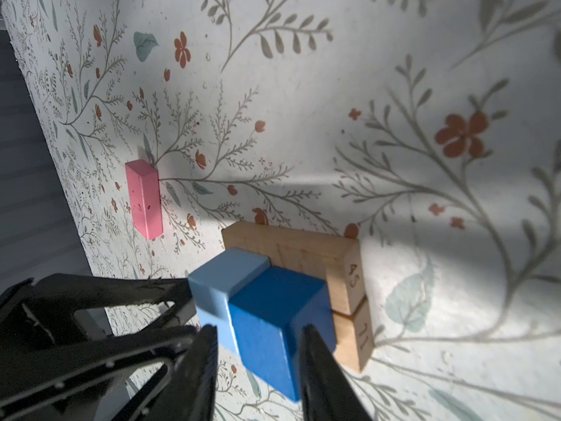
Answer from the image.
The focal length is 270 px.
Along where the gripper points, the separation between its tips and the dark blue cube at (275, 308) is 0.9 centimetres.
